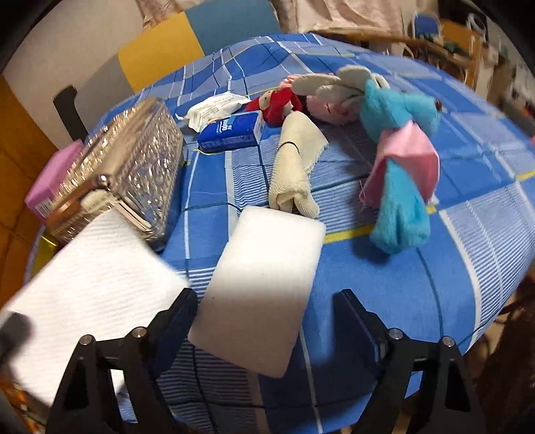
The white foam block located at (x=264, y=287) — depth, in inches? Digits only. 4.1
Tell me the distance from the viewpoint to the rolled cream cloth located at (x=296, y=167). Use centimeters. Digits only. 12.8
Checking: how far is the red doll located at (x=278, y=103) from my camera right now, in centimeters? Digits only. 20.6
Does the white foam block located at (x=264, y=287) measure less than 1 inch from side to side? no
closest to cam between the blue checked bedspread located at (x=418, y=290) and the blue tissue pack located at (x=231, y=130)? blue checked bedspread
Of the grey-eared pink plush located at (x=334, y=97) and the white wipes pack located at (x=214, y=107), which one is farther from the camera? white wipes pack
